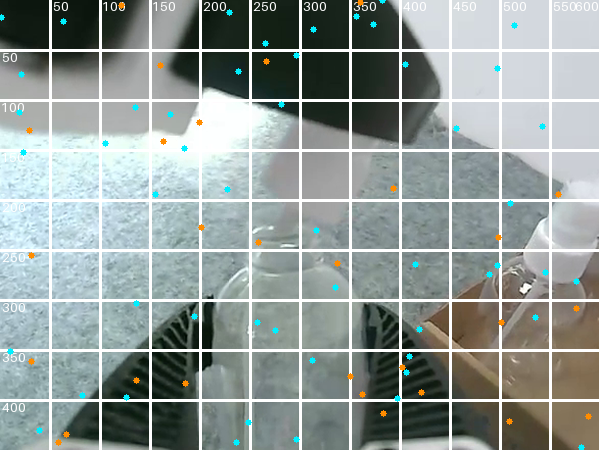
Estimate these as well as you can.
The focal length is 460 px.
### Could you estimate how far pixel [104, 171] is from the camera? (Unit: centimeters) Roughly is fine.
around 40 cm

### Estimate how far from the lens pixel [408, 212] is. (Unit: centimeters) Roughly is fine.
around 37 cm

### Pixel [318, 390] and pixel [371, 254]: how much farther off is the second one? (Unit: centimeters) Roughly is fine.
around 20 cm

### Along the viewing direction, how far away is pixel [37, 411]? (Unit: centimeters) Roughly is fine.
around 24 cm

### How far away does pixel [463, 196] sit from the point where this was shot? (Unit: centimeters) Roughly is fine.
around 38 cm

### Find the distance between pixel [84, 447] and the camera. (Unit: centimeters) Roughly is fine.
around 8 cm

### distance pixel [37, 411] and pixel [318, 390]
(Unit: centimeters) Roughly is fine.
around 18 cm

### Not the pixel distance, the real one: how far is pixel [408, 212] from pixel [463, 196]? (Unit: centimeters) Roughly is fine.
around 6 cm

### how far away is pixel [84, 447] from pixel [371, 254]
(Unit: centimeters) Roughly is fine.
around 27 cm

